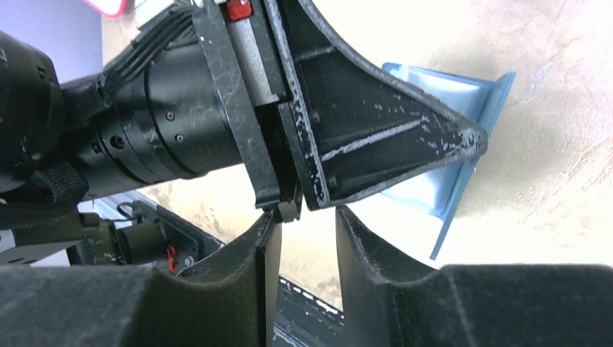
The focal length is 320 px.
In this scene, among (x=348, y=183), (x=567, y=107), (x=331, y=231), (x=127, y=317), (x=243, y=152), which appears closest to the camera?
(x=127, y=317)

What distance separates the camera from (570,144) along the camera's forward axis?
18.9 centimetres

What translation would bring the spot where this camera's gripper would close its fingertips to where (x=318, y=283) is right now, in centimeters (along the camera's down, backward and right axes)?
(9.3, -17.7, 0.8)

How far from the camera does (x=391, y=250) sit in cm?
9.0

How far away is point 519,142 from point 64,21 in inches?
28.16

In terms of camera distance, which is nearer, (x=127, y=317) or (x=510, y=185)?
(x=127, y=317)

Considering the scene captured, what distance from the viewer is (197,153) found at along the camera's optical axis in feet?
0.43

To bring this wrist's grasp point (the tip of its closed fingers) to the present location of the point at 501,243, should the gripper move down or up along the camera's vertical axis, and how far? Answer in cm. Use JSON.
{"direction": "down", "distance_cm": 3.0}

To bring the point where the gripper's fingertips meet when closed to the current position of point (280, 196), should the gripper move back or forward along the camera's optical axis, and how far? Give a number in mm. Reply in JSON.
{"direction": "back", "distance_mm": 28}

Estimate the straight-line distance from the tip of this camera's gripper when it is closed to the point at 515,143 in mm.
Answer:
153

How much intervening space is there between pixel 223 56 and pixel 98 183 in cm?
8.6

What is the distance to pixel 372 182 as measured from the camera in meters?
0.14

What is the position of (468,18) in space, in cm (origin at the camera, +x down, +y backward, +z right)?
(-11.0, -21.3, 10.7)

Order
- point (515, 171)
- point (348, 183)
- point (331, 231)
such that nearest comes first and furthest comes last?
point (348, 183), point (515, 171), point (331, 231)

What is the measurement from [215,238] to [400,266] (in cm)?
38.9

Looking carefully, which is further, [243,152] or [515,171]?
[515,171]

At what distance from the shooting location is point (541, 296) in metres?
0.03

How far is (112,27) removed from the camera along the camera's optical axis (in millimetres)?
531

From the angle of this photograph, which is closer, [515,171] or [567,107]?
[567,107]

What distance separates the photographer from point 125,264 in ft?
1.40

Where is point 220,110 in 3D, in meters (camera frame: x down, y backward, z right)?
(-0.026, -0.120, -0.035)

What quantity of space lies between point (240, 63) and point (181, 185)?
1.294 feet

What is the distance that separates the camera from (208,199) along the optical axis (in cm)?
42.6

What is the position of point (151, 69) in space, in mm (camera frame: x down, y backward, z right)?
(-43, -122, -63)

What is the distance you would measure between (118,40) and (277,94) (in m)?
0.55

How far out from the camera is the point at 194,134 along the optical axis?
12.4 centimetres

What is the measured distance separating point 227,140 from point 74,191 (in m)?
0.07
